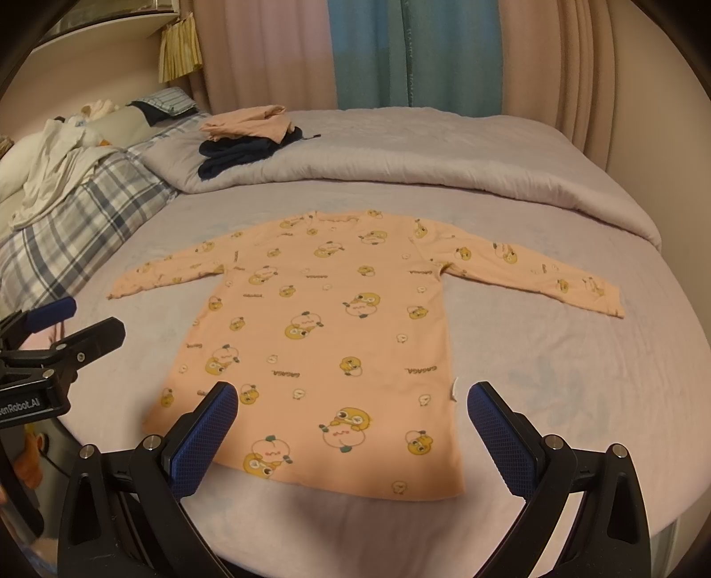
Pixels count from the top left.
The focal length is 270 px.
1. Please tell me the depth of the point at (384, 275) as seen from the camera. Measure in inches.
15.0 in.
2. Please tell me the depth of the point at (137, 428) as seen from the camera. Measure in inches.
9.2 in.
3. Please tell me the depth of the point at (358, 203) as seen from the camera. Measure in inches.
21.6 in.
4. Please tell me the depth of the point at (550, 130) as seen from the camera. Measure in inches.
30.9 in.
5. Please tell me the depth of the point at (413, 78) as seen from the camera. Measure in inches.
36.1 in.
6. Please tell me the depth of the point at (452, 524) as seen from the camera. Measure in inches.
6.3 in.
